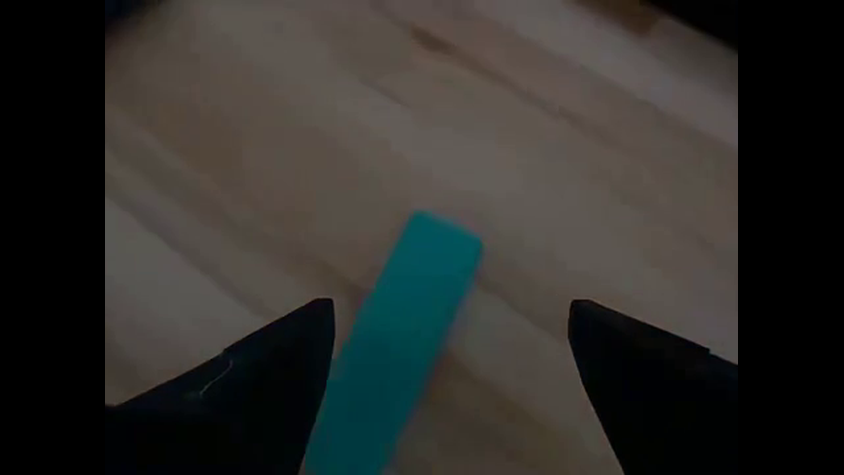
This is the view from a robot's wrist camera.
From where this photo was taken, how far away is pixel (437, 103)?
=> 15.2 cm
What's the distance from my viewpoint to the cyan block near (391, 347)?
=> 12.4 cm
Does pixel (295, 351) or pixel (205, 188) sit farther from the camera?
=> pixel (205, 188)
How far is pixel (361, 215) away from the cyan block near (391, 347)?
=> 4.3 cm
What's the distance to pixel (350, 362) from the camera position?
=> 12.3 cm
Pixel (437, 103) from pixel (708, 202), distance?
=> 9.7 cm
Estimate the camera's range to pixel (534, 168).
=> 14.6 cm
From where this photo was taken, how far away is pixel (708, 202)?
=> 14.5 cm
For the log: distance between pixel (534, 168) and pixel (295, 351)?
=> 10.1 cm
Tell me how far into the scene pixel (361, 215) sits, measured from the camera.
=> 14.0 cm
